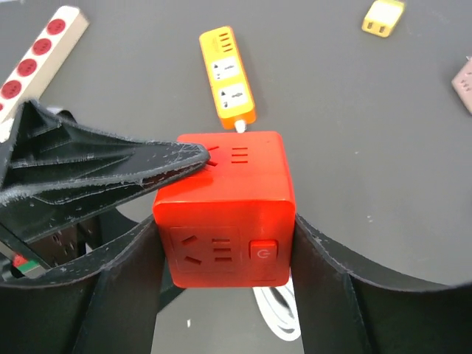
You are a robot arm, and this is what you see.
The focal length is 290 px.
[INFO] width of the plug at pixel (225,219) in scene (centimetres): 5.8
